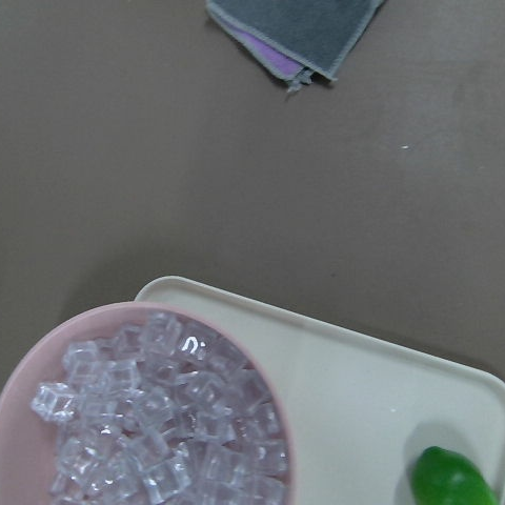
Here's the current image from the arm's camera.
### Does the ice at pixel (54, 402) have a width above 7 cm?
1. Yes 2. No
2.

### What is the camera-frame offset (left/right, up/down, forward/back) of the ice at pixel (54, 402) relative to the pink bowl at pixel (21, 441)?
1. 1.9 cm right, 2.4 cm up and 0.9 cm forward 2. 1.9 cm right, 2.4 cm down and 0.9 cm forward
1.

